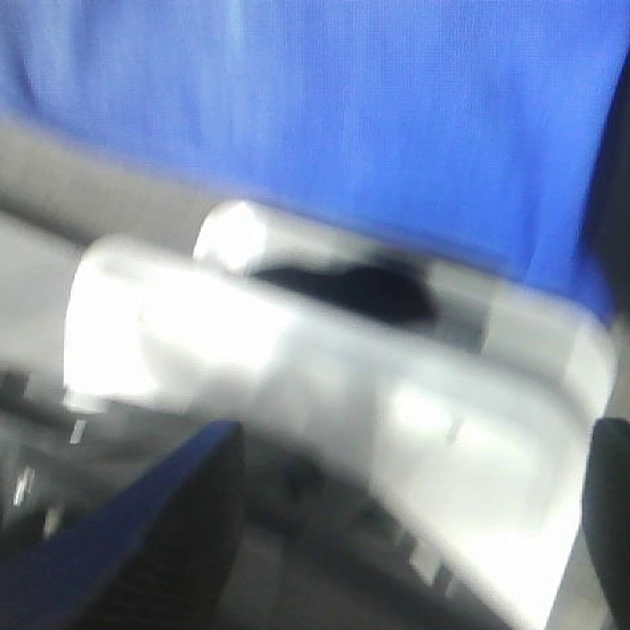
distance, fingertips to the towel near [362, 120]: 6.9 inches
